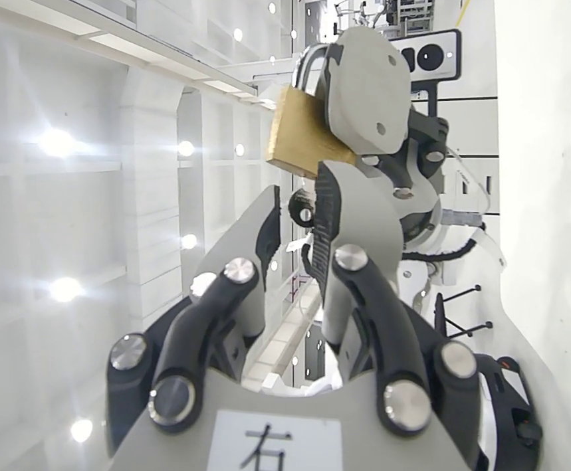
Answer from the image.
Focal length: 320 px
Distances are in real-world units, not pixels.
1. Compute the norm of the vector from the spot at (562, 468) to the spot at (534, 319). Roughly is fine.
Approximately 195 centimeters.
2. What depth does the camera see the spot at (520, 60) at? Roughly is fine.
It's roughly 39 centimeters from the lens.
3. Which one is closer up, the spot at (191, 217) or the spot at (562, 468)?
the spot at (562, 468)
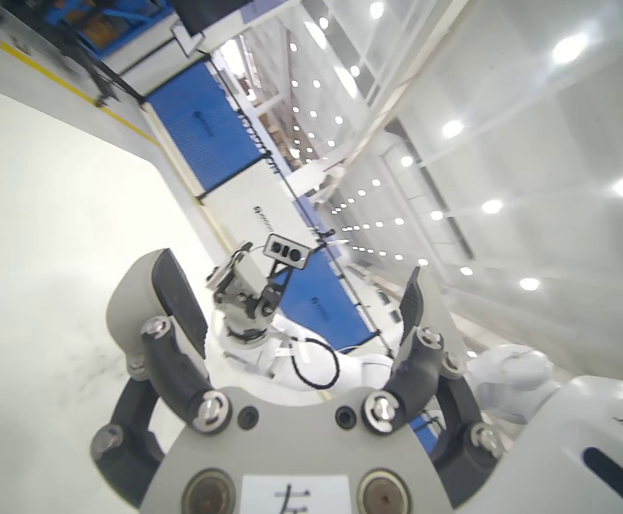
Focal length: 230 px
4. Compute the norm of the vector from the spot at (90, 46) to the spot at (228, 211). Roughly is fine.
Approximately 205 centimeters.
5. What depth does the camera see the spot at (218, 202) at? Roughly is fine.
It's roughly 306 centimeters from the lens.
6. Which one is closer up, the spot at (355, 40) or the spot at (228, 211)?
the spot at (228, 211)
